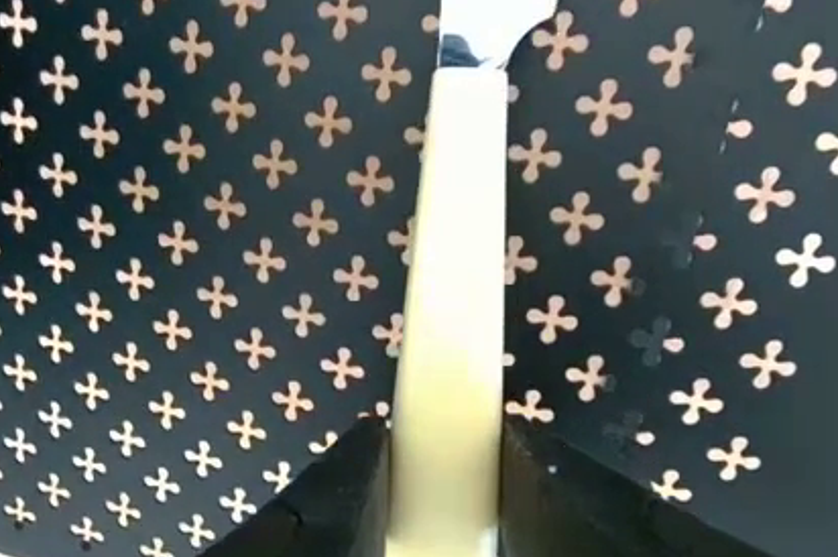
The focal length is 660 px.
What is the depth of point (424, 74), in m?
0.099
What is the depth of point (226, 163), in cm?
11.0
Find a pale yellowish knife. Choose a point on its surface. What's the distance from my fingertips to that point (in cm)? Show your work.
Where the fingertips would meet: at (437, 444), depth: about 10.9 cm
Pale yellowish knife: at (452, 224), depth: about 9.4 cm
Forward = object depth - fingertip depth = 9.4 - 10.9 = -1.5 cm
Right of the fingertips: about 0.1 cm
Down from the fingertips: about -3.4 cm
Total distance = sqrt(forward^2 + right^2 + down^2) = sqrt((-1.5)^2 + 0.1^2 + (-3.4)^2) = 3.7 cm
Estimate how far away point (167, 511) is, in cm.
13.2
